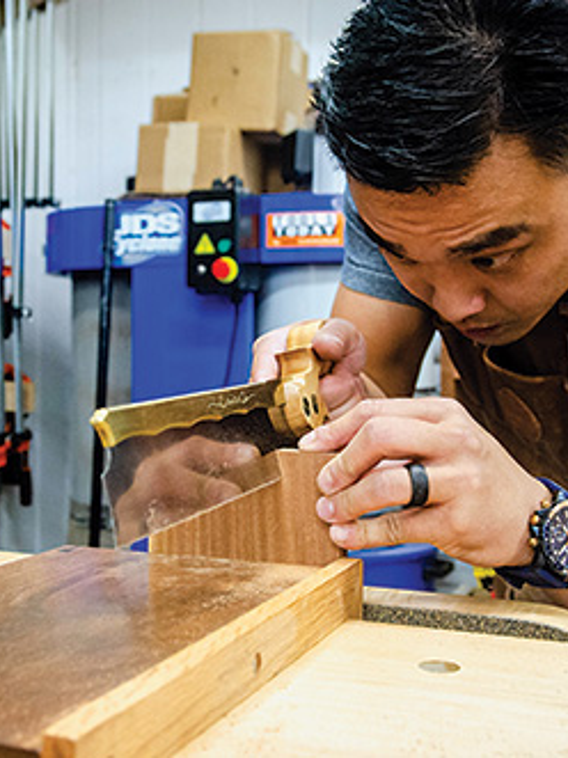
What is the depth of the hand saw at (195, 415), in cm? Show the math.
Edges: (104, 467), (330, 369)
Physical size ~ 28.1 cm
Apparent size = sqrt((330 - 104)**2 + (467 - 369)**2) = 246 px
Focal length ~ 860 px
Depth = focal length * physical size / apparent size = 860 * 28.1 / 246 = 98.2 cm
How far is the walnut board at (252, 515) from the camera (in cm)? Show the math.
Edges: (148, 542), (345, 555)
Physical size ~ 22.6 cm
Apparent size = sqrt((345 - 148)**2 + (555 - 542)**2) = 197 px
Depth = focal length * physical size / apparent size = 860 * 22.6 / 197 = 98.7 cm
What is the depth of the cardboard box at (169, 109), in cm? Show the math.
Edges: (151, 107), (187, 107)
Physical size ~ 14.7 cm
Apparent size = 187 - 151 = 36 px
Depth = focal length * physical size / apparent size = 860 * 14.7 / 36 = 351.2 cm
